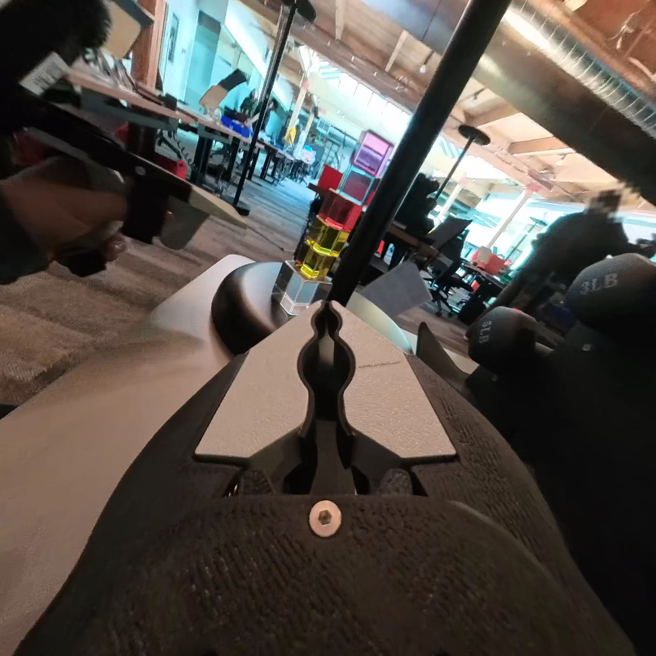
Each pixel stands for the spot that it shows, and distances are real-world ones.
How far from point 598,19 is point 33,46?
475.6 centimetres

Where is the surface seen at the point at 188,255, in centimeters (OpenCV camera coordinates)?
(-93.6, -48.8, 185.0)

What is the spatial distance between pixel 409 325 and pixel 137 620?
9.287 ft

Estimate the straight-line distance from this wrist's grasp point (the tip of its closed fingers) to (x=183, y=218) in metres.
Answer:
0.178

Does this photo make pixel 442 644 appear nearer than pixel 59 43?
Yes

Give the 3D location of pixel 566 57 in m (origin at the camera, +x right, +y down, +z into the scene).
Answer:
(2.229, -2.532, 2.574)

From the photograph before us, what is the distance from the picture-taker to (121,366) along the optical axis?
18.1 centimetres

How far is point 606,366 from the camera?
24.4 cm

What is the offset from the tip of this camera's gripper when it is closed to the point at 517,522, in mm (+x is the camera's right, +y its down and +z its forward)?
(37, 51, -100)

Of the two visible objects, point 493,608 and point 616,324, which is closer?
point 493,608

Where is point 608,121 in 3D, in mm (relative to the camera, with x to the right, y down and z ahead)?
(3296, -2428, 3236)

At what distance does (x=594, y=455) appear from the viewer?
0.740ft

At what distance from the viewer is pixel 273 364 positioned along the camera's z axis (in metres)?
0.092

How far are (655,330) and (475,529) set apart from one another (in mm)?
296

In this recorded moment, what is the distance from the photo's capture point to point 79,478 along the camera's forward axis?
0.126 meters

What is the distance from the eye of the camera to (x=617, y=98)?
2717 mm

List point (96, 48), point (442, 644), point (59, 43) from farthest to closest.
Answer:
point (96, 48)
point (59, 43)
point (442, 644)

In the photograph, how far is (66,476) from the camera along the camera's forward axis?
4.91 inches

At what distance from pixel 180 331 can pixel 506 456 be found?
0.775 ft

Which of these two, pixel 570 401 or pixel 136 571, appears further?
pixel 570 401

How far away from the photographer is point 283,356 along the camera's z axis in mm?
96

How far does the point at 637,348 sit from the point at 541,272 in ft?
9.654

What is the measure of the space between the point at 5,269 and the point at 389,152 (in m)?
0.305

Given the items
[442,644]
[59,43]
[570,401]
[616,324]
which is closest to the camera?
[442,644]

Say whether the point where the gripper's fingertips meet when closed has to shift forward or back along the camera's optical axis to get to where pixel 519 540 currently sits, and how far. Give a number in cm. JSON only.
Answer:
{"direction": "back", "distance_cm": 10.3}

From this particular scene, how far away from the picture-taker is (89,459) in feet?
0.438

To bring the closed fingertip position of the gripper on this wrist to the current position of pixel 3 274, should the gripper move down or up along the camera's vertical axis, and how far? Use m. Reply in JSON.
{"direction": "up", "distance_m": 0.024}
